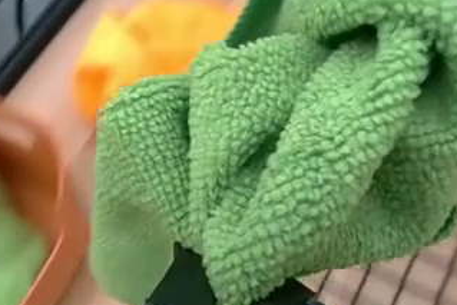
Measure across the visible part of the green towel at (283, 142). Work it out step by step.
Actual size ≈ 6.3 cm
Edge pixels: (197, 57), (400, 257)
Size in pixels = √((400 − 197)² + (257 − 57)²) = 285 px
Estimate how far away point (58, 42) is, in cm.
53.4
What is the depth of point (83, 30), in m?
0.534
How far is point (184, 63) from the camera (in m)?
0.427
